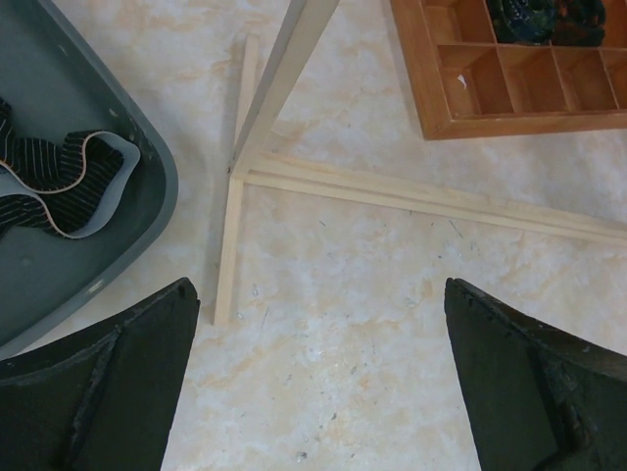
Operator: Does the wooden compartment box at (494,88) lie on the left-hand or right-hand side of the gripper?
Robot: From what I can see, right.
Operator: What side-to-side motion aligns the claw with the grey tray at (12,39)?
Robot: That's 25.4 cm left.
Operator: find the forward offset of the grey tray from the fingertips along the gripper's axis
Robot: Around 26.3 cm to go.
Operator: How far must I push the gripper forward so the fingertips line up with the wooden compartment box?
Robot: 35.3 cm.
